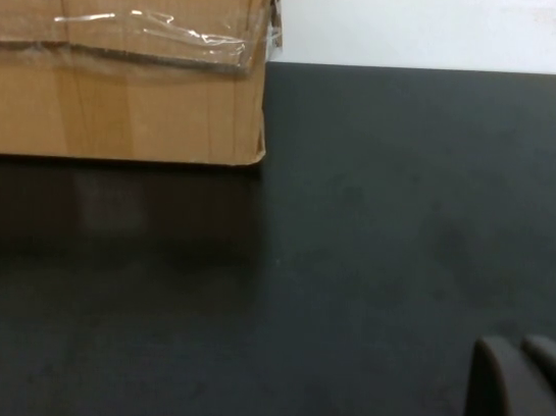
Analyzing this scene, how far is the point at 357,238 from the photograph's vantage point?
44.1 centimetres

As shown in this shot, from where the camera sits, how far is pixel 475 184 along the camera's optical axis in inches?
19.70

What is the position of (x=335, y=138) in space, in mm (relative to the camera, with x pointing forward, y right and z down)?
(531, 49, -60)

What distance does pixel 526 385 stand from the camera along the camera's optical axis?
0.093m

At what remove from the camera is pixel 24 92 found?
43.9 cm

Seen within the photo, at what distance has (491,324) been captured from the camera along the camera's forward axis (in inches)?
15.53

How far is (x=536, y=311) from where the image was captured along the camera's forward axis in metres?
0.407

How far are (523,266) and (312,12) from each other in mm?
320

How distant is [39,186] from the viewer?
453 mm

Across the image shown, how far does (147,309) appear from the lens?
374mm

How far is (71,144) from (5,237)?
9.7 centimetres

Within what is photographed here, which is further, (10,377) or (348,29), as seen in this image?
(348,29)

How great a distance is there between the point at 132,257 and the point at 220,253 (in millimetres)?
58

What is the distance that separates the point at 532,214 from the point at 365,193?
127 mm

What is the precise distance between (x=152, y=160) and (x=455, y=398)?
0.279m

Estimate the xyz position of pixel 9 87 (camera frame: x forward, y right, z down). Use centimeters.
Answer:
(43.6, -18.8, -8.5)

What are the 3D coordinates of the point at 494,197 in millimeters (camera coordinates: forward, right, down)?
(490, 169, -8)

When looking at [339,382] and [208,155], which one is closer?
[339,382]

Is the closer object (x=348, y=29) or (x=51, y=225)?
(x=51, y=225)

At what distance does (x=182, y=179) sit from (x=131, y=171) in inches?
1.59

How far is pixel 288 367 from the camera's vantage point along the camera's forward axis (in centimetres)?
35.4
